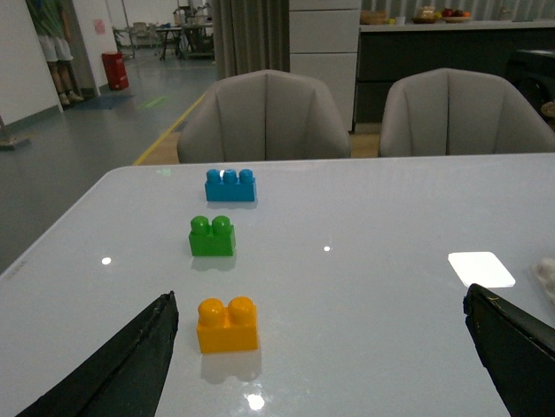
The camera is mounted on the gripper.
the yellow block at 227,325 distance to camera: 14.7 inches.
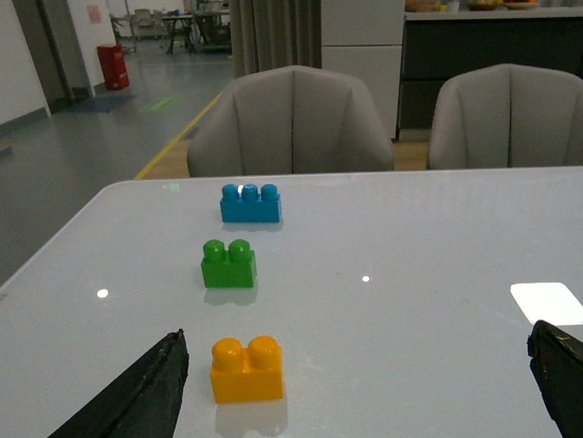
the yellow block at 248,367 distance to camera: 14.6 inches.
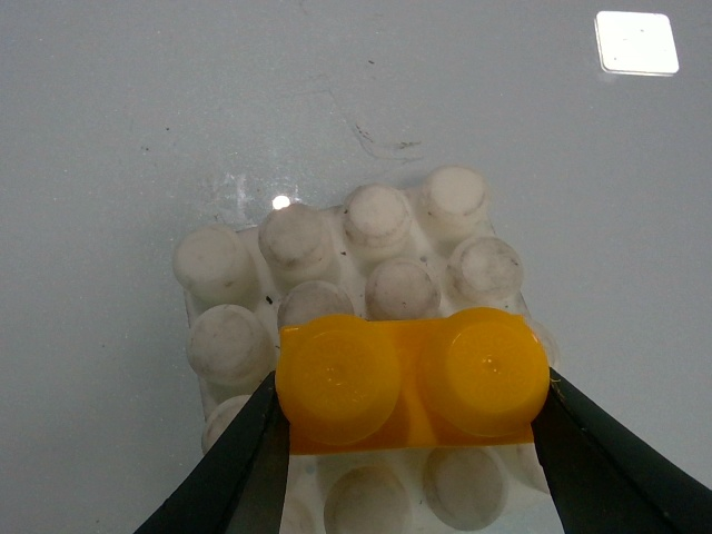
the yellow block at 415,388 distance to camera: 3.7 inches.
